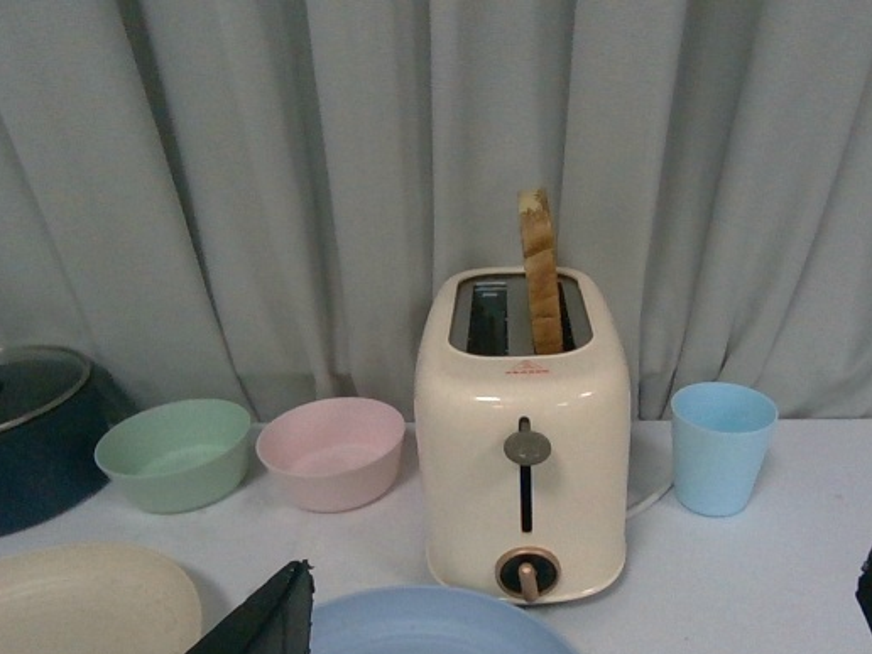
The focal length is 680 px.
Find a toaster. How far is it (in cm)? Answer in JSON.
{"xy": [524, 431], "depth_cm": 35.9}
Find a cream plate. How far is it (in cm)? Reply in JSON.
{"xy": [73, 626], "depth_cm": 42.9}
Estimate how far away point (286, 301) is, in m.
0.569
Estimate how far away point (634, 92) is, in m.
0.459
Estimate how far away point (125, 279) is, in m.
0.547
